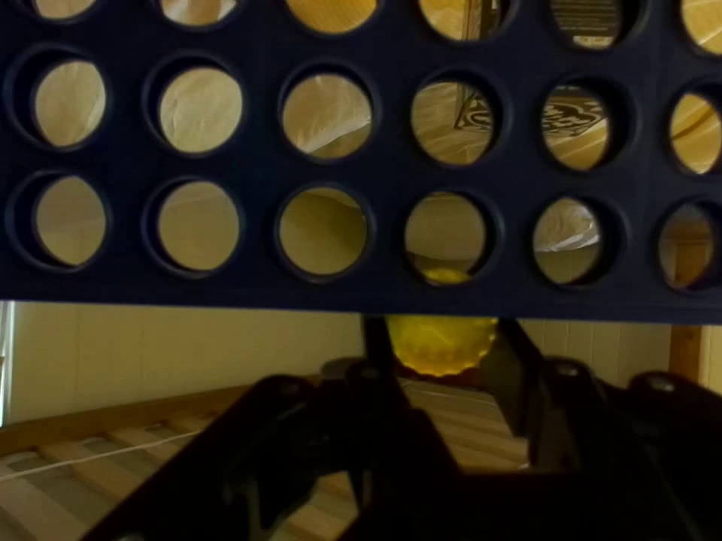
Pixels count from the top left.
What's the depth to the yellow chip at [442, 347] (centimeters)? Tell me briefly.
=> Roughly 15.9 centimeters.
What's the depth to the board at [262, 172] (centimeters)? Tell me briefly.
=> Roughly 14.2 centimeters.
What's the depth to point [479, 75] (centimeters)? Tell me briefly.
=> Roughly 14.4 centimeters.
